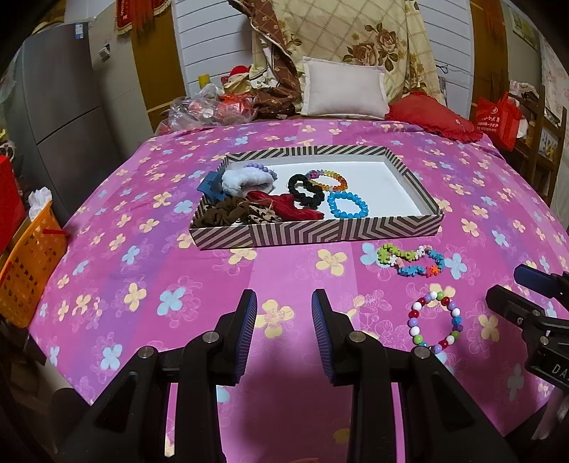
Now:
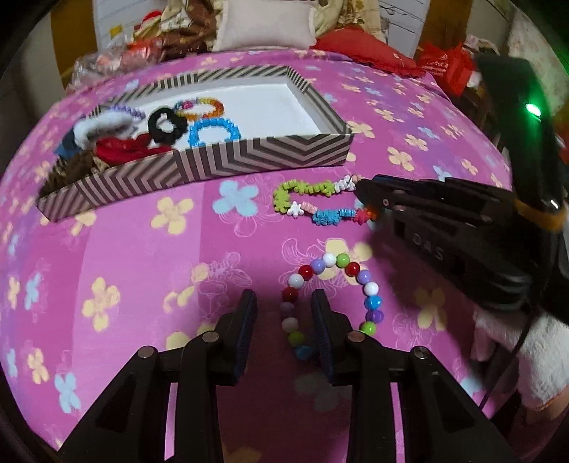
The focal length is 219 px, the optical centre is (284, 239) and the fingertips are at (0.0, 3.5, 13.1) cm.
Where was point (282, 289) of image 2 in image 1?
[409, 312]
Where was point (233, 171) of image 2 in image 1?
[371, 236]
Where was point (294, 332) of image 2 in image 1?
[417, 335]
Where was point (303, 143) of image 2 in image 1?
[415, 221]
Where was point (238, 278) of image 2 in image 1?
[383, 305]
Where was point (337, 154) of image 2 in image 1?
[433, 228]
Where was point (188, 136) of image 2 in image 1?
[328, 204]
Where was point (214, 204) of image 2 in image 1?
[361, 258]
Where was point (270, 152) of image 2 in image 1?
[396, 226]
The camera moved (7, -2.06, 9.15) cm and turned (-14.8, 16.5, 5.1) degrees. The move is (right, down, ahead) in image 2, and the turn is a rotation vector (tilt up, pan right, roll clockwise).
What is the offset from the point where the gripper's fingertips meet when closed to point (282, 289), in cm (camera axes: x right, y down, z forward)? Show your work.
Match in image 1: (409, 312)
Lens distortion: too large to triangulate
Estimated depth: about 13.0 cm
Right of the camera = (x - centre x) * depth / focal length = (282 - 284) * 13.0 / 219 = -0.1 cm
Down from the camera = (y - centre y) * depth / focal length = (289 - 239) * 13.0 / 219 = 3.0 cm
From the fingertips = (right, down, depth) - fingertips = (-0.1, 3.0, 13.0) - (0.0, 3.5, 13.1) = (-0.1, -0.5, -0.1) cm
If I closed now, would that point be between the fingertips? yes
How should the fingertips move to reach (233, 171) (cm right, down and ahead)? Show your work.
Match in image 1: (371, 236)
Lens distortion: too large to triangulate
Estimated depth: about 17.3 cm
Right of the camera: about -4.3 cm
Down from the camera: about -5.6 cm
From the fingertips = (right, down, depth) - fingertips = (-4.3, -5.6, 17.3) - (0.0, 3.5, 13.1) = (-4.3, -9.1, 4.2) cm
If I closed now, would that point be between the fingertips? no
